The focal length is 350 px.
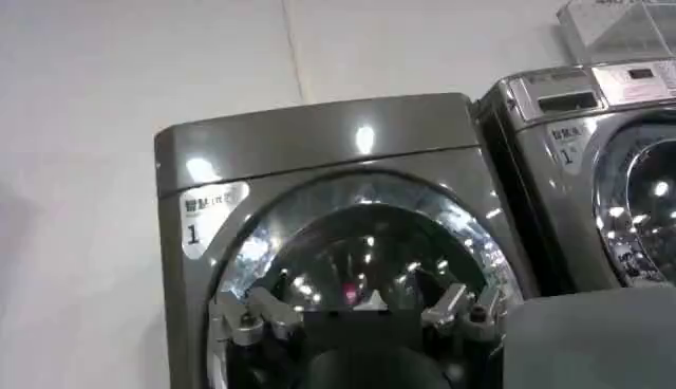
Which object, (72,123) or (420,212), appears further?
(72,123)

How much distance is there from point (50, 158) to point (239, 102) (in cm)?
70.5

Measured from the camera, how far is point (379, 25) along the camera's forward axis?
1735 millimetres

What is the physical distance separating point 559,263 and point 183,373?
736 mm

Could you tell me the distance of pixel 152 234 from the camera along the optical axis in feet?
3.951

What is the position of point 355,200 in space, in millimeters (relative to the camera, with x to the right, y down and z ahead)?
(30, 2, 630)

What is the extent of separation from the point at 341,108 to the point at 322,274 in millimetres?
322

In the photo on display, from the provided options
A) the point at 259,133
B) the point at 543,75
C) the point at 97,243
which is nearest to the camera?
the point at 259,133

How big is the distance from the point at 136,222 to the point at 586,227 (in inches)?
51.80

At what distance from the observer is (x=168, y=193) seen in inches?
23.22

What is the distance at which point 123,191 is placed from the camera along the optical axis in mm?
1239

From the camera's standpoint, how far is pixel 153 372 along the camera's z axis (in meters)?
1.062

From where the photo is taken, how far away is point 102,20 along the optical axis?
1484 millimetres

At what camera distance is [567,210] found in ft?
2.419

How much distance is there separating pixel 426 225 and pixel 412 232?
0.030 meters

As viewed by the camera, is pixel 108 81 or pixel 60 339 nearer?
pixel 60 339

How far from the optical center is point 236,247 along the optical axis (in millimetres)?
570

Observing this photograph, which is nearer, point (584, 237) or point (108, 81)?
point (584, 237)

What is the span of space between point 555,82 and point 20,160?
169.2cm

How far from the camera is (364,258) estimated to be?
2.164ft

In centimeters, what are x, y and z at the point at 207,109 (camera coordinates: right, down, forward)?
(-53.6, -36.5, 141.9)

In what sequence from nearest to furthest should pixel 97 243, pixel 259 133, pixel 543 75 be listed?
1. pixel 259 133
2. pixel 543 75
3. pixel 97 243

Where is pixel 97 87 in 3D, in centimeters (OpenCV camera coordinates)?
(-95.7, -44.3, 137.1)
